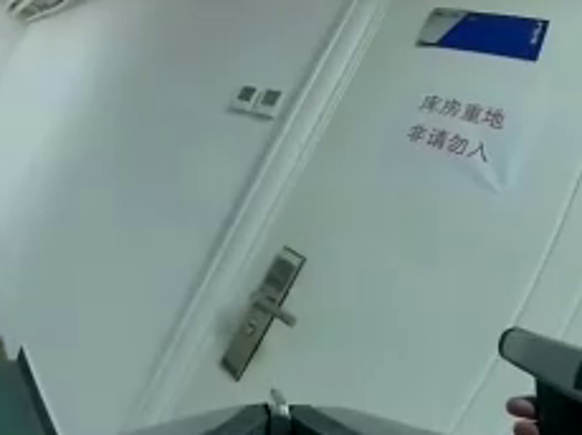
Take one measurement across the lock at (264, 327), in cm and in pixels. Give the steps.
Actual span: about 33.4 cm
Endpoints: (238, 381), (300, 256)
Span in pixels = sqrt((300 - 238)^2 + (381 - 256)^2) = 140 px
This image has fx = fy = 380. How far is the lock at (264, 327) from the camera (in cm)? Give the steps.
Depth = focal length * actual span / span in pixels = 380 * 33.4 / 140 = 90.7 cm
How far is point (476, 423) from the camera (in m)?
0.552
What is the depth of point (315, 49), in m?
1.053
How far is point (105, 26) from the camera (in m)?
2.385
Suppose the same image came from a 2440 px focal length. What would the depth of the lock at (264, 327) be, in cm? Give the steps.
Depth = focal length * actual span / span in pixels = 2440 * 33.4 / 140 = 582.1 cm
